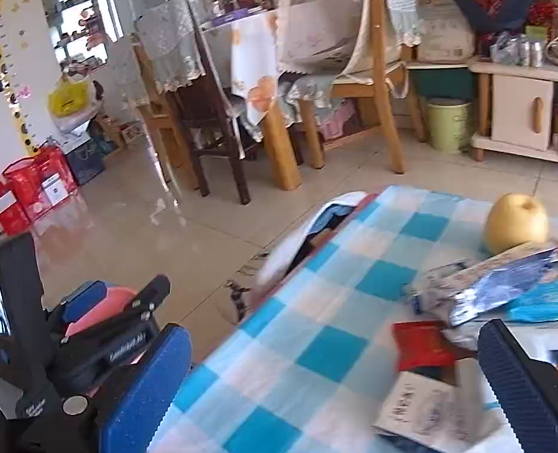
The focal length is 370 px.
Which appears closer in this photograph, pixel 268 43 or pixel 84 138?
pixel 268 43

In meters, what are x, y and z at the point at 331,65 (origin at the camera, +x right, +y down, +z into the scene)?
(0.213, -0.715, 1.494)

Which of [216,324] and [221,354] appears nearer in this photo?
[221,354]

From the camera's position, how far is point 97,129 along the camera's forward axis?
3.17 meters

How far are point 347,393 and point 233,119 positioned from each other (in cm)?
136.5

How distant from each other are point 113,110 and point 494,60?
11.426ft

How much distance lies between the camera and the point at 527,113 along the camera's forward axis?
1150 mm

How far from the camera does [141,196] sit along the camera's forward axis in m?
2.24

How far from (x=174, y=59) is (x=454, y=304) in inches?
54.45

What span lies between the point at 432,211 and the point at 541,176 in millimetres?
1139

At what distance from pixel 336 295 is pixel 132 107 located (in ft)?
6.08

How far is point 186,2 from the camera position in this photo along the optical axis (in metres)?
1.14

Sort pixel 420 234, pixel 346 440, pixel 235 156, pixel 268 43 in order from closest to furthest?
pixel 346 440 → pixel 420 234 → pixel 268 43 → pixel 235 156

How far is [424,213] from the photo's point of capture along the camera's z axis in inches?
19.87

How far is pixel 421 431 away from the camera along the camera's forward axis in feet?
0.74

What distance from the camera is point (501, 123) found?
1261mm

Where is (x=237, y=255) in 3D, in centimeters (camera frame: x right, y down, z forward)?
(-15.8, 11.0, 139.2)

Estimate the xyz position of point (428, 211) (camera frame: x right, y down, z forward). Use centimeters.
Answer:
(22.0, -2.3, 50.8)

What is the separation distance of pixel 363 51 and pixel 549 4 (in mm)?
861

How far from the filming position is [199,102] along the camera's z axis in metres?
1.53

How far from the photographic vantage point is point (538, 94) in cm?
107.5

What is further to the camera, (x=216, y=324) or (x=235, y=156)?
(x=235, y=156)

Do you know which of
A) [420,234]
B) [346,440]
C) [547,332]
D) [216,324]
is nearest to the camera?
[547,332]
